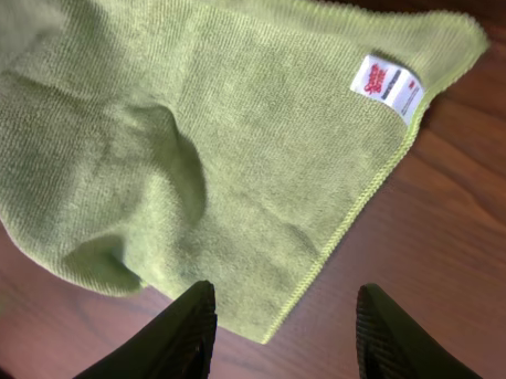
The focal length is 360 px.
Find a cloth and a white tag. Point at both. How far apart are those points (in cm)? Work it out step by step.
Cloth: pixel (181, 156), depth ≈ 21.6 cm
White tag: pixel (385, 82), depth ≈ 18.1 cm
Offset in the image plane ≈ 11.8 cm
Depth offset = 21.6 − 18.1 = 3.5 cm
Straight-line distance = √(offset in the image plane² + depth offset²) = √(11.8² + 3.5²) = 12.3 cm
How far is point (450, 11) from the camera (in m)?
0.170
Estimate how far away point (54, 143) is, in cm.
21.8
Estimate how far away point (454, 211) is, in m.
0.198
